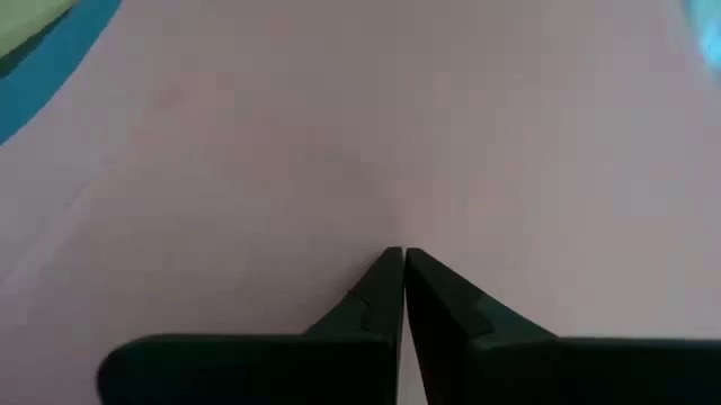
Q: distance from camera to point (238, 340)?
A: Approximately 3.5cm.
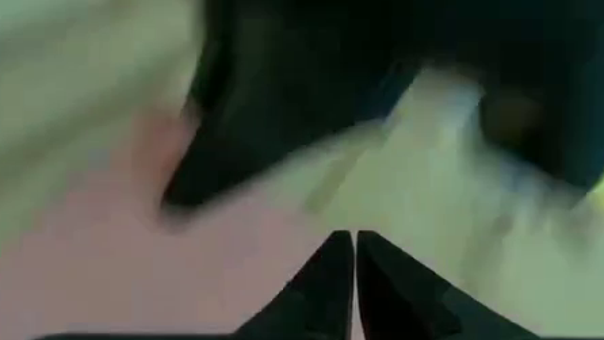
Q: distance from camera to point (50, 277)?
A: Approximately 18.8cm.
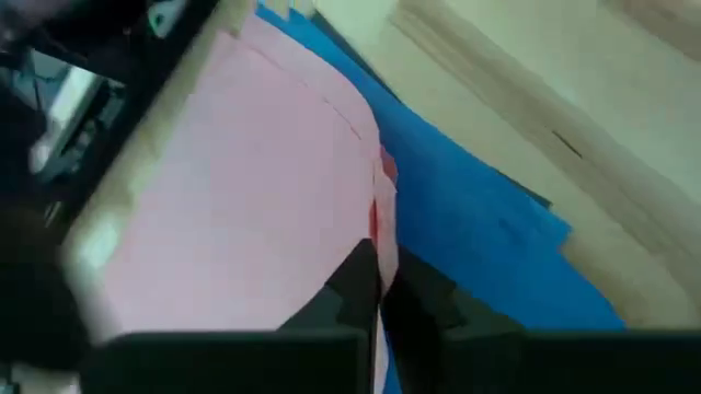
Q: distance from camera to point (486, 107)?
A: Approximately 14.8cm.
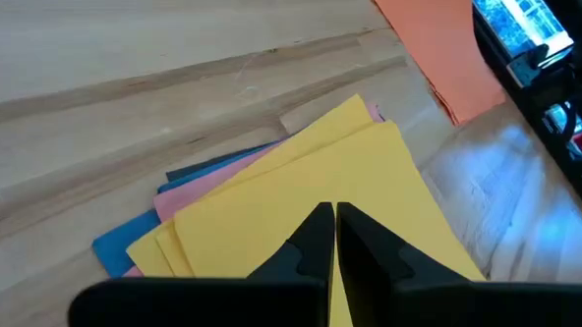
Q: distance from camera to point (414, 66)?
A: Approximately 45.6cm.
